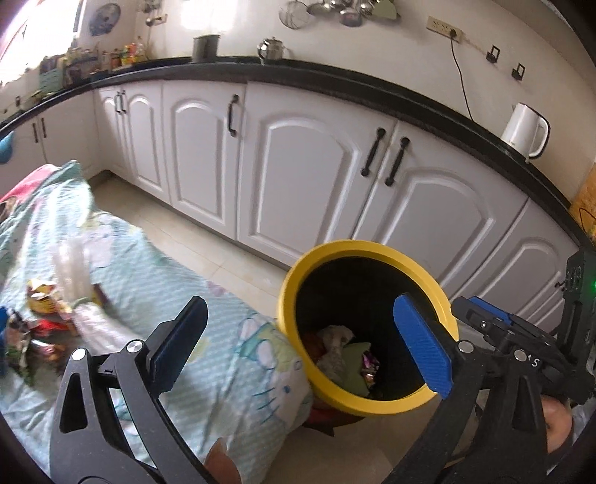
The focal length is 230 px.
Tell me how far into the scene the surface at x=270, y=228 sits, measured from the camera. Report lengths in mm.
about 776 mm
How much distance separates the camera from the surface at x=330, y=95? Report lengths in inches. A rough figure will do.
about 18 in
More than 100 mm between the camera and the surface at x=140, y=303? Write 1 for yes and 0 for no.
1
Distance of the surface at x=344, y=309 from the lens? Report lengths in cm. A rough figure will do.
about 44 cm
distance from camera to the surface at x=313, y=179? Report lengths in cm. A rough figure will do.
about 60 cm
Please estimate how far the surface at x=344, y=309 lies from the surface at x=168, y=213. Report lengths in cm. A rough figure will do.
about 102 cm
